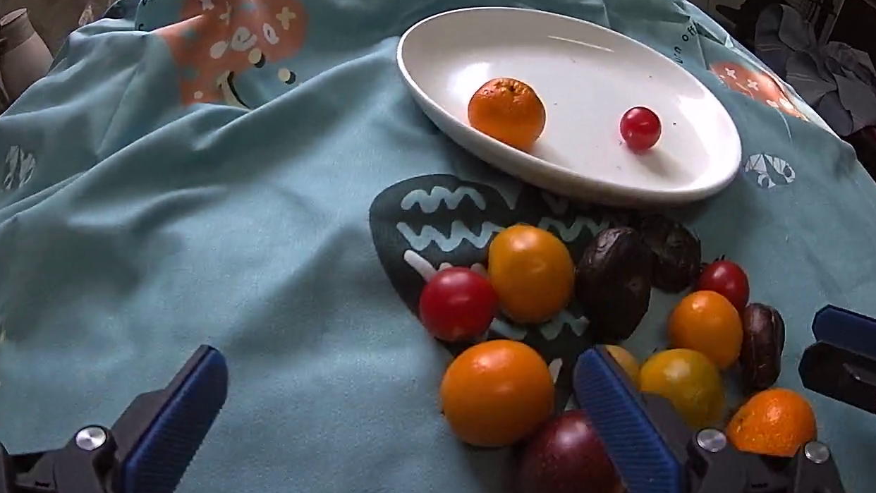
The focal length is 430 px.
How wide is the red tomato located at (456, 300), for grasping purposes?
3.0 cm
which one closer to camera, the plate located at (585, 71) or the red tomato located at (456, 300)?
The red tomato
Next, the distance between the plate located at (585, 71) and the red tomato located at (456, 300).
27.0 cm
